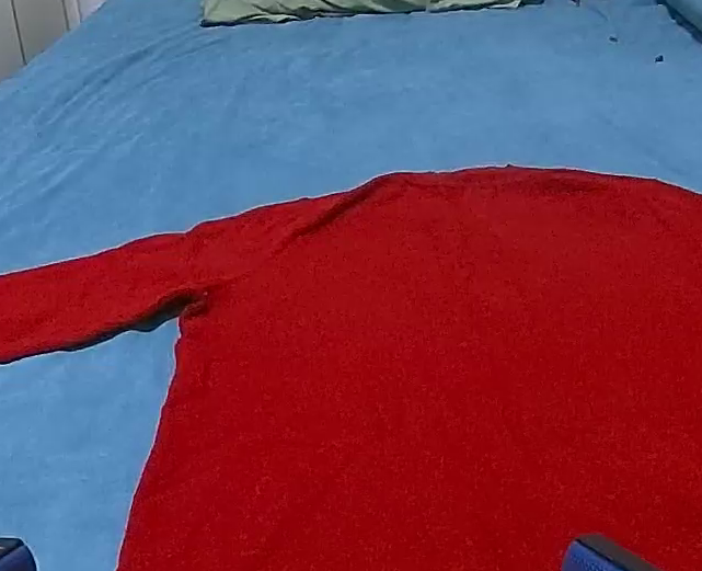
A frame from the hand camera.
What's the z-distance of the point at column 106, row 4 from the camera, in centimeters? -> Somewhere near 158.7 cm.
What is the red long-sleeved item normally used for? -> Keeping the upper body warm
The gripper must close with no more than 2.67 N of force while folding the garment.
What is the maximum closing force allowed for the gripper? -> 2.67 N
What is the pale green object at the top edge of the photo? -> A pillow
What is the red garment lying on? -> The red garment is lying on a blue bed cover.
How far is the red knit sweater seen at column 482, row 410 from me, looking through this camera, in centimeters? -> About 44.2 cm.
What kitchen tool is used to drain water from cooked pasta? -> A colander
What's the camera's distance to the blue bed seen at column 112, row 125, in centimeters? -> It's about 94.9 cm away.
